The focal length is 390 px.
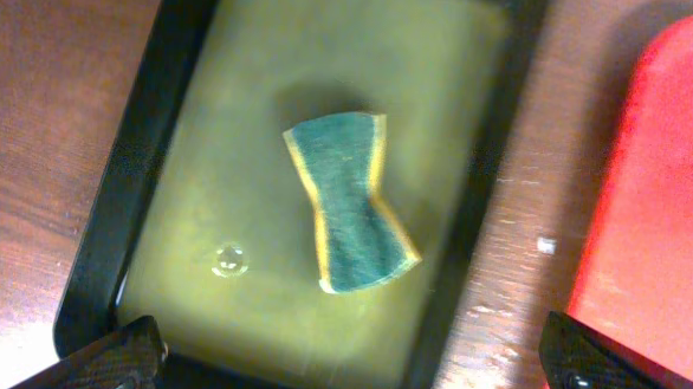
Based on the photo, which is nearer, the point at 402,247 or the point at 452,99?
the point at 402,247

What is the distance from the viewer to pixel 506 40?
0.227m

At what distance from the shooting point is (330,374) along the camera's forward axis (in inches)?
8.81

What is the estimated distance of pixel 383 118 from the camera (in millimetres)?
225

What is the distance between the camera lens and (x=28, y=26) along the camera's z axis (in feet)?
0.781

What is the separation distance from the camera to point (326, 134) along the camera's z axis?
0.199 meters

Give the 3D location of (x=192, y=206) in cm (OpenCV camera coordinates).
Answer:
(-9.1, 0.7, 22.8)

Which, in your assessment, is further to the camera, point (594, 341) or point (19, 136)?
point (19, 136)

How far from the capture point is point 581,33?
23.1 cm

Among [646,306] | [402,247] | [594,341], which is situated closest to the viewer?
[594,341]

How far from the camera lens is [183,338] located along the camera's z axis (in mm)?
226

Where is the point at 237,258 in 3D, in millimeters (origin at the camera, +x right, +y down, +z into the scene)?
(-64, 38, 227)

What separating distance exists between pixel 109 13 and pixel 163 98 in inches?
2.99

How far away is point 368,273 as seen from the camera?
197mm

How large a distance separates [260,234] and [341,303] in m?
0.062

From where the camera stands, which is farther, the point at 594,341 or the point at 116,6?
the point at 116,6

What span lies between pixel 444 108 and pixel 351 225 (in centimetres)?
9.2

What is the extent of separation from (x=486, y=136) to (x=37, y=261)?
277 mm

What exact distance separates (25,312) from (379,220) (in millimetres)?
219

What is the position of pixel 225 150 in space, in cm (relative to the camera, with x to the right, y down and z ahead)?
(-7.2, -2.6, 22.9)

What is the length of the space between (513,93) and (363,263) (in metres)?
0.124

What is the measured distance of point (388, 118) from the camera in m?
0.228

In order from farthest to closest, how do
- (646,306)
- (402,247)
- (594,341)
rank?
1. (646,306)
2. (402,247)
3. (594,341)
